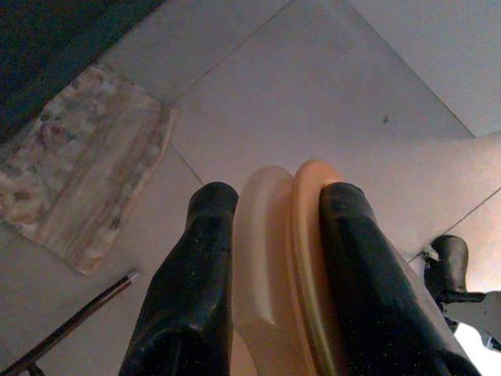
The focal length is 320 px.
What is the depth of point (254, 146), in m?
0.604
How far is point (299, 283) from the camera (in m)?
0.065
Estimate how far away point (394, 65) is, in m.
0.572
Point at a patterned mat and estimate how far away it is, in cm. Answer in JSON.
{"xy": [87, 179], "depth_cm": 61.3}
